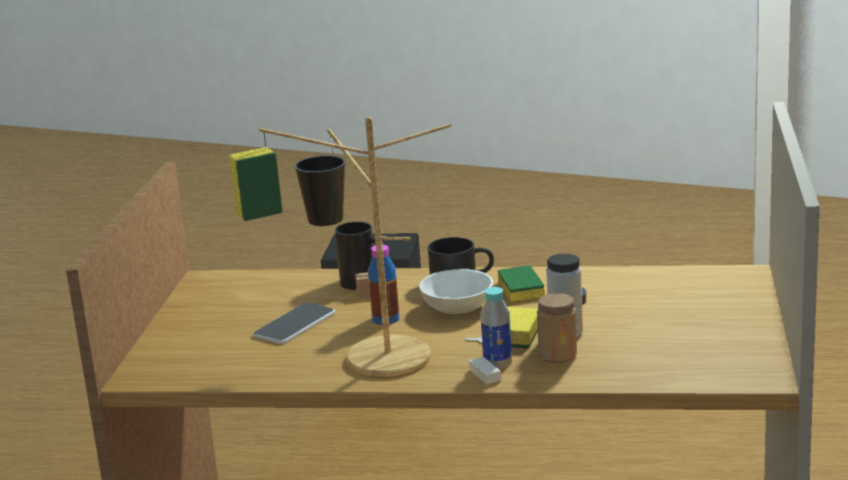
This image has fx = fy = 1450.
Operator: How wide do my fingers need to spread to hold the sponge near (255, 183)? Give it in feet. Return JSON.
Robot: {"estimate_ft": 0.2}
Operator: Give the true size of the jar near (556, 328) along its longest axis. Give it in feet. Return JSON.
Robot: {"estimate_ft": 0.4}
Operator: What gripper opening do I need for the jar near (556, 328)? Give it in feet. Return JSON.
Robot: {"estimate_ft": 0.2}
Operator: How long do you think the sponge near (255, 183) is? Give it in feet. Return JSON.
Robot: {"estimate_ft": 0.4}
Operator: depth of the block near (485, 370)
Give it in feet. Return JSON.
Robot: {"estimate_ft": 7.9}
